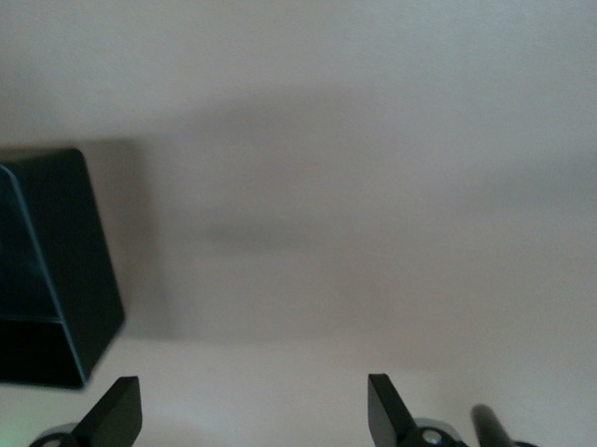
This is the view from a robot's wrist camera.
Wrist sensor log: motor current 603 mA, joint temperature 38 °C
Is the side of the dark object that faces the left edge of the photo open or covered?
It looks open
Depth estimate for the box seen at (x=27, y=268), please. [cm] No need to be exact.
43 cm.
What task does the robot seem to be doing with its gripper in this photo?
Unclear; it isn't visibly holding anything
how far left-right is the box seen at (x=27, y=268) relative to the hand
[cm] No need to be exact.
27 cm left.
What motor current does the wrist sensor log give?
603 mA
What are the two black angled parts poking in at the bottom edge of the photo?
The gripper's fingers
